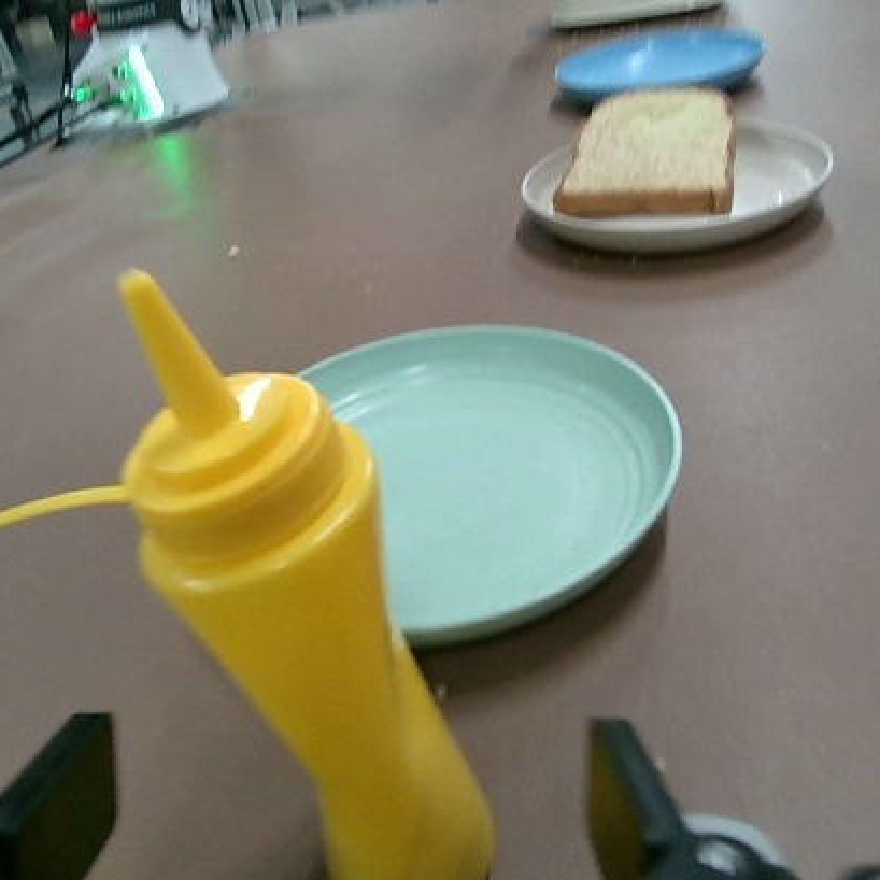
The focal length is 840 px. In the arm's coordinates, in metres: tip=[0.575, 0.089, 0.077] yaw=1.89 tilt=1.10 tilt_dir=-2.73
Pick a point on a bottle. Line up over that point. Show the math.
Bottle: pixel (289, 622)
Where the gripper would land: (359, 737)
Offset right in the image ≈ -0.005 m
Offset up in the image ≈ 0.000 m
Image right, in the arm's axes = (cos(yaw), sin(yaw)) = (cos(1.89), sin(1.89)) = (-0.314, 0.949)
Image up, in the arm's axes = (-sin(yaw), cos(yaw)) = (-0.949, -0.314)
Move = offset right · image right + offset up · image up = -0.005 · (-0.314, 0.949) + 0.000 · (-0.949, -0.314) = (0.002, -0.005) m
Target = tip + move = (0.575, 0.089) + (0.002, -0.005) = (0.577, 0.084) m
Length of the move = √(0.002² + (-0.005)²) = 0.005 m
Lined up to begin with (within 0.02 m)? 0.005 < 0.02, so yes
